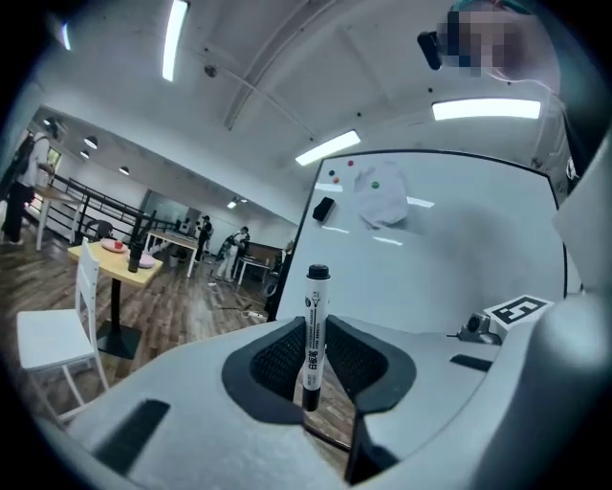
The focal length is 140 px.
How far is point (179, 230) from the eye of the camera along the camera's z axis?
3500 millimetres

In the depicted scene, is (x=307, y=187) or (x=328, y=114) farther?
(x=307, y=187)

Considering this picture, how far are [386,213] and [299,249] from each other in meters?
0.395

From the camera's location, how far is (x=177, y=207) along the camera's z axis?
11.061 feet

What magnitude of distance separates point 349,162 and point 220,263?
4.266 m

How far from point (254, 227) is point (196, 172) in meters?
2.418

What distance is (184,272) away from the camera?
2754 millimetres

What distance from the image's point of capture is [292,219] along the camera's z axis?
3.726m

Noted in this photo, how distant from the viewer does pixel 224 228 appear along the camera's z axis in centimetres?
417.3

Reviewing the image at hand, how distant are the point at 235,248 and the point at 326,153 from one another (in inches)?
123.28

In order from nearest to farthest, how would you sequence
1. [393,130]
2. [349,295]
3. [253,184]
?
[349,295] < [393,130] < [253,184]

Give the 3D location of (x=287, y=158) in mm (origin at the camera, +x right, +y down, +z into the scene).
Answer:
(-519, -1937, 2948)

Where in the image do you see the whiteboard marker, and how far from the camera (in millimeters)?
(315, 329), 95 millimeters

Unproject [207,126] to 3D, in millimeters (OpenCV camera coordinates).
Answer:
(-2019, -2323, 2015)

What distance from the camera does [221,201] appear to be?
156.14 inches

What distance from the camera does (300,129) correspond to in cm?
215.5

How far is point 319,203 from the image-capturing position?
2.034 feet

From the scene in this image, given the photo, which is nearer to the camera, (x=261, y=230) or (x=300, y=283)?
(x=300, y=283)
